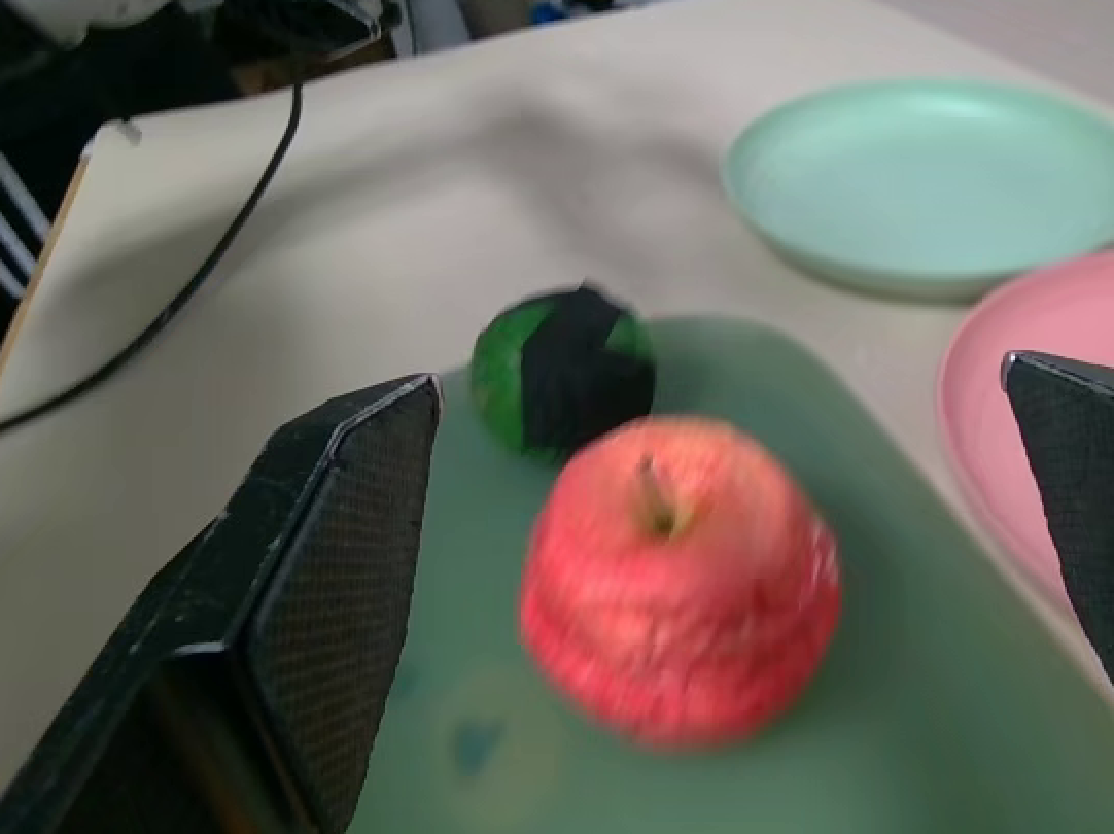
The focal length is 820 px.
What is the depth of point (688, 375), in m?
0.318
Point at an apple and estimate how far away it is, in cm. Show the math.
Position in the image: (682, 583)
Endpoints: (611, 725), (752, 442)
Size in pixels = √((752 - 611)² + (725 - 442)²) = 316 px
True size ≈ 7.5 cm
Depth = focal length × true size / size in pixels = 820 × 7.5 / 316 = 19.5 cm
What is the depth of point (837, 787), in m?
0.195
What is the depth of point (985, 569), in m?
0.236
